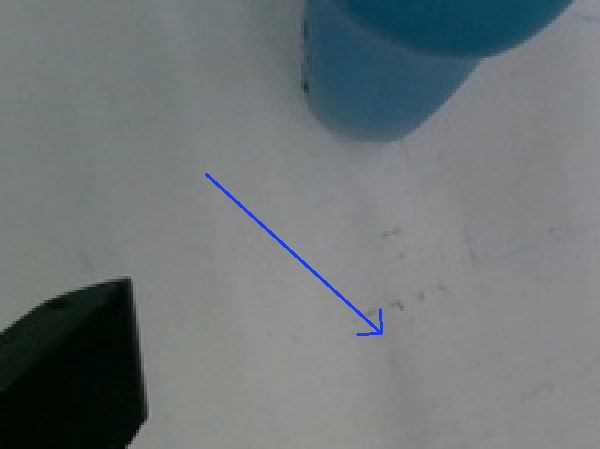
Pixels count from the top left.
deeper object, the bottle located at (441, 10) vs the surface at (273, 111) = surface at (273, 111)
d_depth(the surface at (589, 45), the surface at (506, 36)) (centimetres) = 14
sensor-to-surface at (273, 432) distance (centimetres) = 24
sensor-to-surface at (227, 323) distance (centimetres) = 24
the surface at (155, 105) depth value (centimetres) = 24
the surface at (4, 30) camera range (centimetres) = 24
